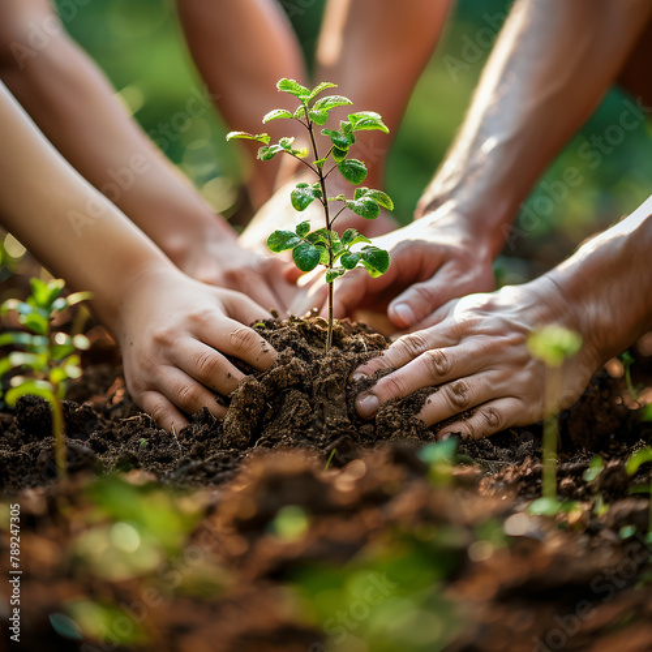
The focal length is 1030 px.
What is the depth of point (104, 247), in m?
0.798
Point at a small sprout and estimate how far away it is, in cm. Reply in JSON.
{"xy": [316, 191], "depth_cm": 67.2}
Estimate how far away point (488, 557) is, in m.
0.502
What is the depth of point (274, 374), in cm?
70.8
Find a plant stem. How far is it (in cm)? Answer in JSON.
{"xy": [329, 228], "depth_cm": 69.1}
